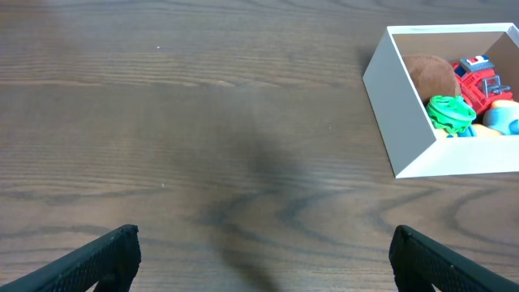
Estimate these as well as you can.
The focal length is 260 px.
Find the distance between the brown plush toy at (431, 72) and the camera. Use a full sentence.
Answer:
In this image, the depth of the brown plush toy at (431, 72) is roughly 340mm.
How far should you strafe to line up with the green ridged toy at (451, 113)? Use a full sentence.
Answer:
The left/right displacement of the green ridged toy at (451, 113) relative to the tool tip is 221mm right.
Is the brown plush toy at (431, 72) left or right of the robot hand? Use a full sentence.
Answer:
The brown plush toy at (431, 72) lies to the gripper's right.
tcp to the green ridged toy at (451, 113) along the approach axis, how far
Use a full sentence.
Answer:
The along-axis distance from the fingertips to the green ridged toy at (451, 113) works out to 219mm.
